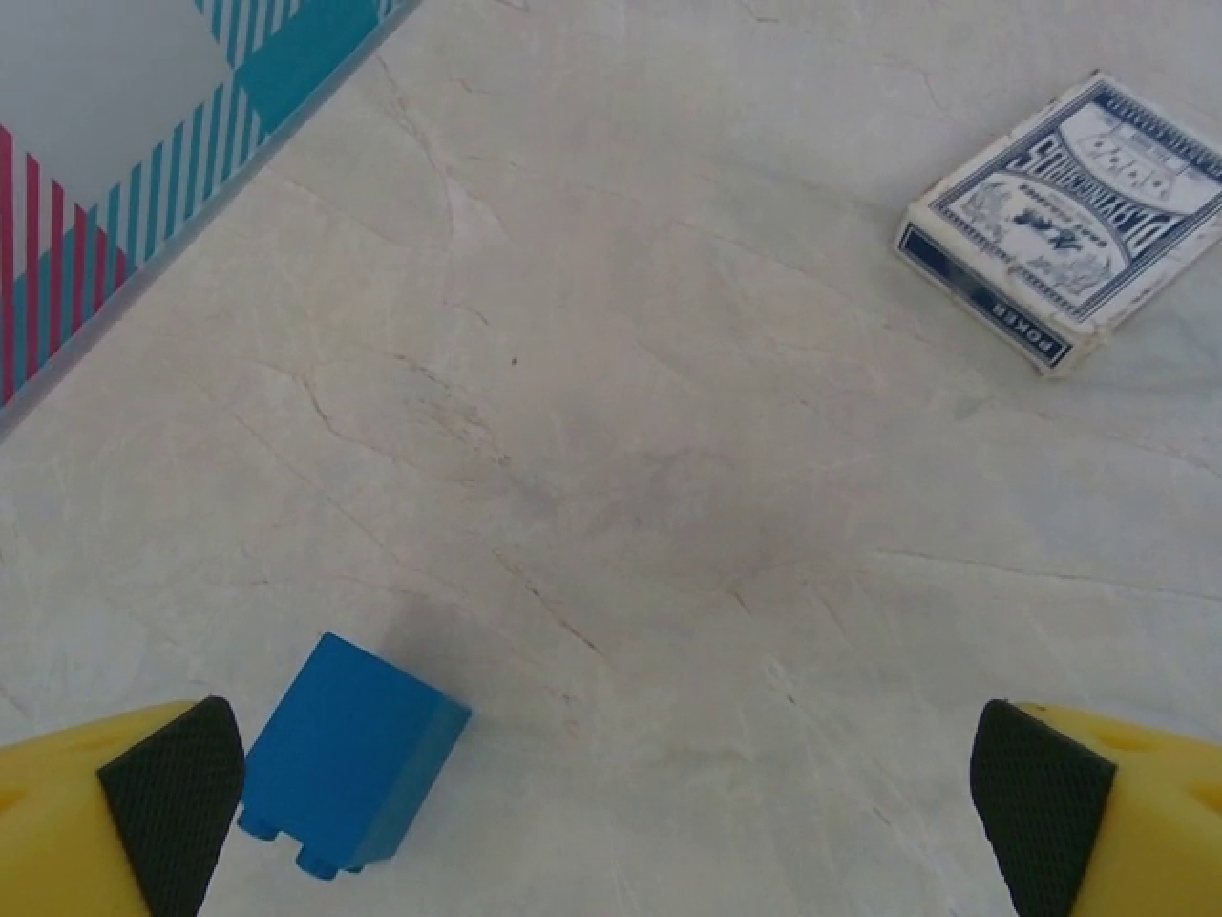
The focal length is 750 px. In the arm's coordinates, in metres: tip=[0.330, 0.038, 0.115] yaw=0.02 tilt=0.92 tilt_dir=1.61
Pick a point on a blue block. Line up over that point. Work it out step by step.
Blue block: pixel (354, 755)
Going straight down, the gripper lands at: (618, 790)
Offset right in the image ≈ -0.057 m
Offset up in the image ≈ 0.005 m
Image right, in the arm's axes = (cos(yaw), sin(yaw)) = (cos(0.02), sin(0.02)) = (1.000, 0.020)
Image up, in the arm's axes = (-sin(yaw), cos(yaw)) = (-0.020, 1.000)
Move = offset right × image right + offset up × image up = -0.057 × (1.000, 0.020) + 0.005 × (-0.020, 1.000) = (-0.057, 0.004) m
Target = tip + move = (0.330, 0.038) + (-0.057, 0.004) = (0.273, 0.042) m
Length of the move = √((-0.057)² + 0.004²) = 0.057 m
Lined up to begin with (within 0.02 m)? 0.057 ≥ 0.02, so no
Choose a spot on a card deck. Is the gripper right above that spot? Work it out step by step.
Card deck: pixel (1068, 218)
Going straight down, the gripper lands at: (618, 790)
Offset right in the image ≈ 0.136 m
Offset up in the image ≈ 0.151 m
Image right, in the arm's axes = (cos(yaw), sin(yaw)) = (cos(0.02), sin(0.02)) = (1.000, 0.020)
Image up, in the arm's axes = (-sin(yaw), cos(yaw)) = (-0.020, 1.000)
Move = offset right × image right + offset up × image up = 0.136 × (1.000, 0.020) + 0.151 × (-0.020, 1.000) = (0.133, 0.154) m
Target = tip + move = (0.330, 0.038) + (0.133, 0.154) = (0.463, 0.192) m
Length of the move = √(0.133² + 0.154²) = 0.203 m
Lined up (within 0.02 m)? 0.203 ≥ 0.02, so no
